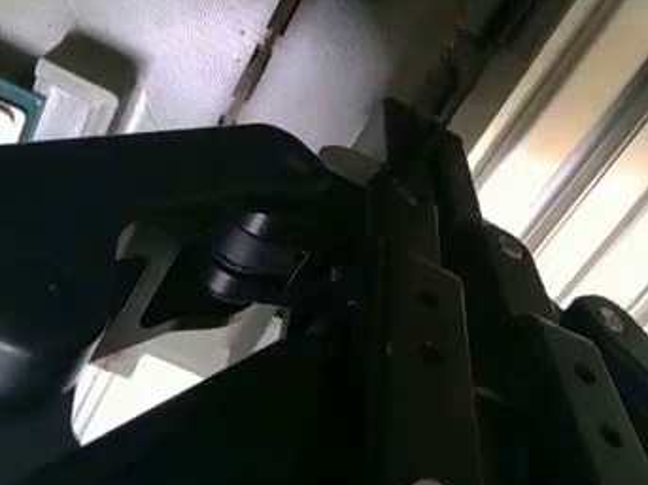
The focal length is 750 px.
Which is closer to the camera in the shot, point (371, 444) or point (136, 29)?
point (371, 444)

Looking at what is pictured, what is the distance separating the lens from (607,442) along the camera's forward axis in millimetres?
80

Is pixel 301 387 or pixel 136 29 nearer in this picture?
pixel 301 387

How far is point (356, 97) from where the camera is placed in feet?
0.53

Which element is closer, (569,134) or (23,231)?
(23,231)

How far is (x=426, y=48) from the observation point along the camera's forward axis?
0.15m

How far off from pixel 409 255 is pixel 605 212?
0.10 meters

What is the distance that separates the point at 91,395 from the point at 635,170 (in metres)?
0.16

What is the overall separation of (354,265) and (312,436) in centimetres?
3.2

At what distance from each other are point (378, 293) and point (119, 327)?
0.106ft

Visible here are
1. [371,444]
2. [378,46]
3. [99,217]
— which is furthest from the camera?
[378,46]

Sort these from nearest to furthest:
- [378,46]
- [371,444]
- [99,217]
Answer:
[371,444]
[99,217]
[378,46]

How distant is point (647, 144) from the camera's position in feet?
0.56

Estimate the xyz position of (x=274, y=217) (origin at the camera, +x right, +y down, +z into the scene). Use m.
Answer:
(-0.007, -0.004, 0.111)

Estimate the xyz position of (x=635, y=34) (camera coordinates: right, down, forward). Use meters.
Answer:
(0.068, -0.045, 0.156)

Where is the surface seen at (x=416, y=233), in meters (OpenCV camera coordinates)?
(0.014, -0.002, 0.110)

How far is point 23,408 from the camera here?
73 millimetres

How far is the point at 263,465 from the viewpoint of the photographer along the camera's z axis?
0.240 feet

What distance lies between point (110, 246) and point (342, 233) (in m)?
0.04

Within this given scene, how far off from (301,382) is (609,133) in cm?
11.7

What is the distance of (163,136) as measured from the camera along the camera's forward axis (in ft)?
0.34

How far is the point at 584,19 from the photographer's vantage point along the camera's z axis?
6.09 inches

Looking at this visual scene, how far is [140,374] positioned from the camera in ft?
0.72
